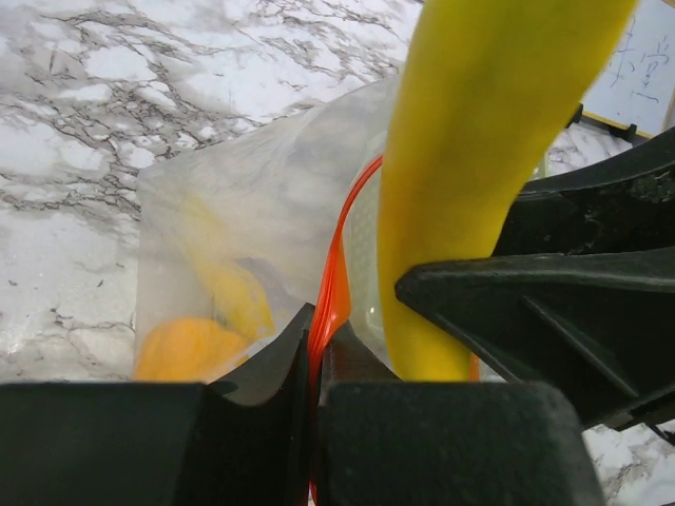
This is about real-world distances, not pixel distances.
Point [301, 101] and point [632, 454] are 0.59 metres apart.
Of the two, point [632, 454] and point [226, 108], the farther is point [632, 454].
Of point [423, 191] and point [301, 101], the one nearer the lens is point [423, 191].
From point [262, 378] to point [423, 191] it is 0.07 metres.
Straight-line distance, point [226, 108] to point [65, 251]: 0.20 metres.
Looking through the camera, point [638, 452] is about 0.52 metres away.
